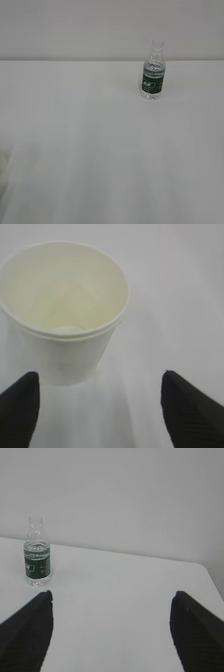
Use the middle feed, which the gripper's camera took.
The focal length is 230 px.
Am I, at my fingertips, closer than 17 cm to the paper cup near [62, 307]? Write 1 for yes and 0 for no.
1

